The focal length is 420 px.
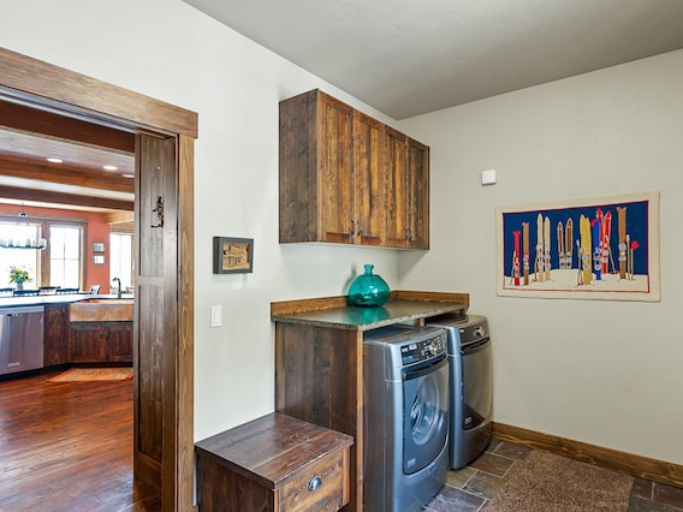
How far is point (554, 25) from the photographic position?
2410 mm

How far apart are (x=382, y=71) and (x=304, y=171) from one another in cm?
99

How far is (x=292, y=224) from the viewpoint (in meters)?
2.67

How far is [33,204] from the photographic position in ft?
26.6

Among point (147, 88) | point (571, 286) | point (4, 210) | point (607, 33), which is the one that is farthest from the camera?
point (4, 210)

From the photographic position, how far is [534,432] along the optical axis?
3215 millimetres

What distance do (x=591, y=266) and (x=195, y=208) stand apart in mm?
2644

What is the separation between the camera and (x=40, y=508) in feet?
7.67

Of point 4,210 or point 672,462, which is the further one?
point 4,210

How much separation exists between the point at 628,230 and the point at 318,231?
2.08 m

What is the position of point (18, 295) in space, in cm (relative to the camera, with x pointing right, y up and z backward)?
(-484, -59, -626)

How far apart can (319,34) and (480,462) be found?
2.99 m

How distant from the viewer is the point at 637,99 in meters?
2.85

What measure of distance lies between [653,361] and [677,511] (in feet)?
2.79

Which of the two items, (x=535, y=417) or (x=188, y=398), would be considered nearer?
(x=188, y=398)

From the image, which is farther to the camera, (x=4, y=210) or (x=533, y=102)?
(x=4, y=210)

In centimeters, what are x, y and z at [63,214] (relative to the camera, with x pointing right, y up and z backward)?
(-579, 86, -870)

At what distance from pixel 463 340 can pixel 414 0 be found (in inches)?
81.6

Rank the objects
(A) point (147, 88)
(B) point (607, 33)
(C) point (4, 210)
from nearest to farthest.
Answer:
(A) point (147, 88)
(B) point (607, 33)
(C) point (4, 210)

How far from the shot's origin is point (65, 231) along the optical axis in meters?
8.85

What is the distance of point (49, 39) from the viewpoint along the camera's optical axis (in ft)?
5.47

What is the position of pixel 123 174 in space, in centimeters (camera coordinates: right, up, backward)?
(-311, 116, -598)

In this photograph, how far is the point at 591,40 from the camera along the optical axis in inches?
101
